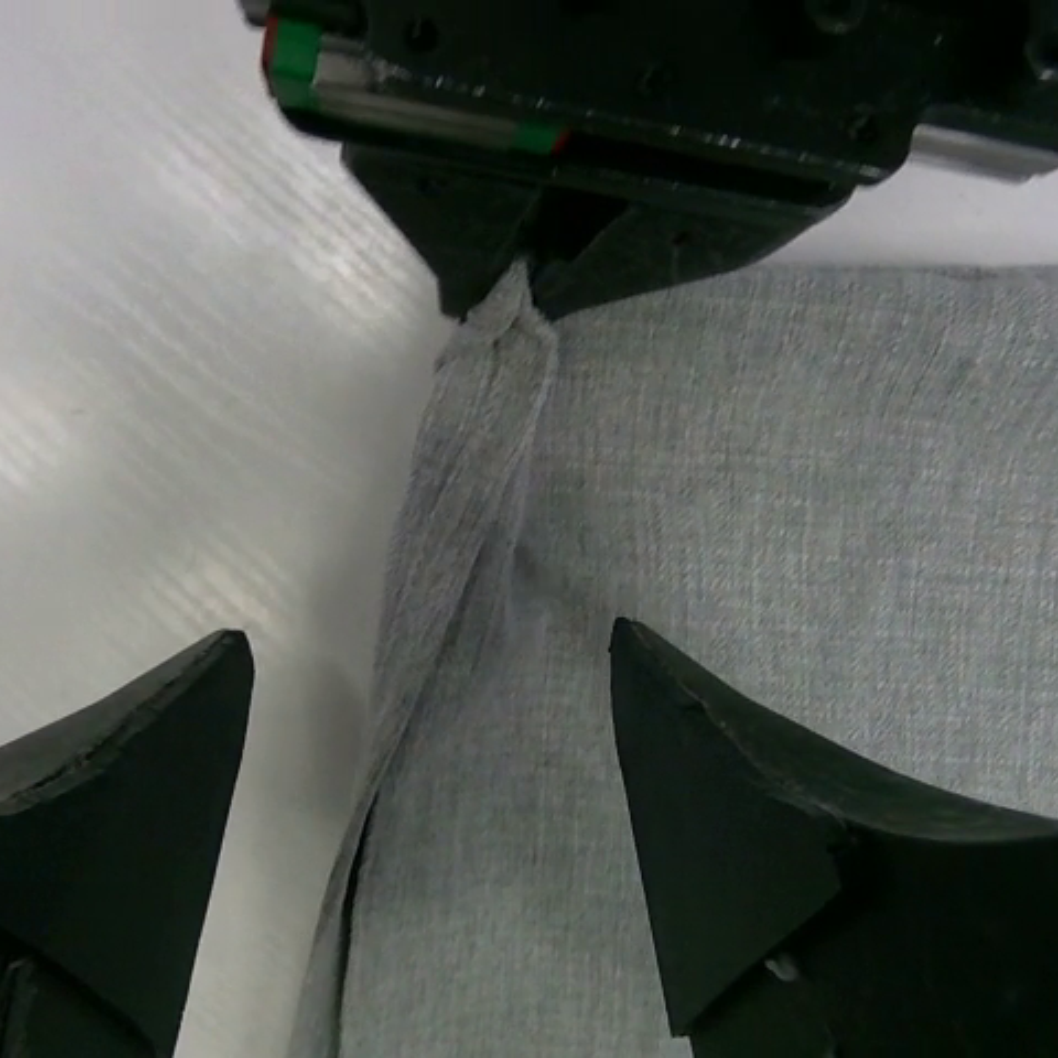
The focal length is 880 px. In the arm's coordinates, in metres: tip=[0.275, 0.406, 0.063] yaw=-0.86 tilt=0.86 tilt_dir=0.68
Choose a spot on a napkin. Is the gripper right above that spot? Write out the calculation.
Napkin: at (851, 488)
Going straight down, the gripper lands at: (428, 637)
Gap right in the image ≈ 0.088 m
Gap up in the image ≈ 0.027 m
Image right, in the arm's axes = (cos(yaw), sin(yaw)) = (cos(-0.86), sin(-0.86)) = (0.652, -0.758)
Image up, in the arm's axes = (-sin(yaw), cos(yaw)) = (0.758, 0.652)
Move = gap right × image right + gap up × image up = 0.088 × (0.652, -0.758) + 0.027 × (0.758, 0.652) = (0.078, -0.049) m
New position = tip + move = (0.275, 0.406) + (0.078, -0.049) = (0.353, 0.357) m
Length of the move = √(0.078² + (-0.049)²) = 0.092 m
Lined up (within 0.02 m)? 0.092 ≥ 0.02, so no
